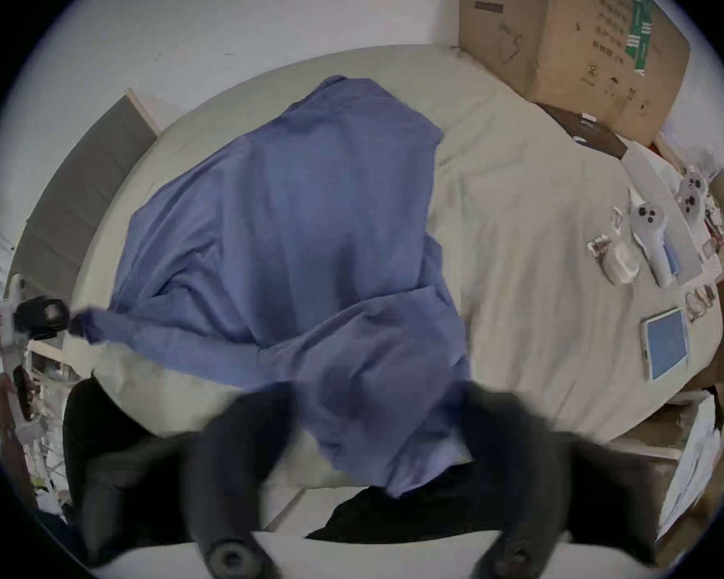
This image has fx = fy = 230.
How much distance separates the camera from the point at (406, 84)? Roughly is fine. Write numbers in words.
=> thirty-five centimetres
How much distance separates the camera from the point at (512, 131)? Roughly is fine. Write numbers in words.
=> twenty-six centimetres
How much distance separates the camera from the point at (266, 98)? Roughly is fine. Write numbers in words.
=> forty-four centimetres
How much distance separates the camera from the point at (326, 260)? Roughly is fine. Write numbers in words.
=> twenty centimetres
